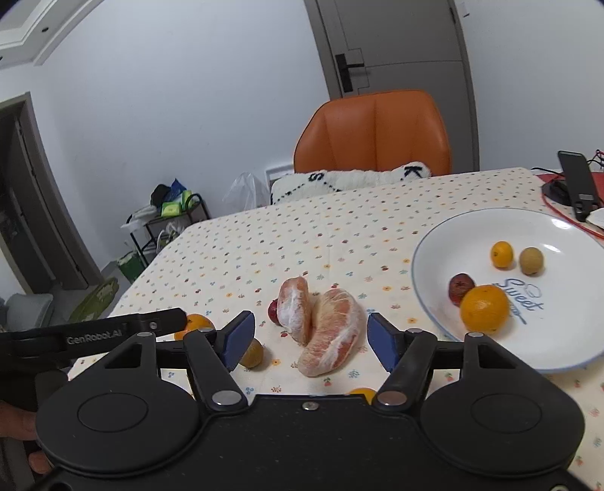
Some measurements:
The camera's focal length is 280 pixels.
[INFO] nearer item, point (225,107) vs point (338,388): Point (338,388)
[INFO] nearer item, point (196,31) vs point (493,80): Point (493,80)
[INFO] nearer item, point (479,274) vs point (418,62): Point (479,274)
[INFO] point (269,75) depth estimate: 1.42 m
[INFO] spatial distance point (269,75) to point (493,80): 1.26 m
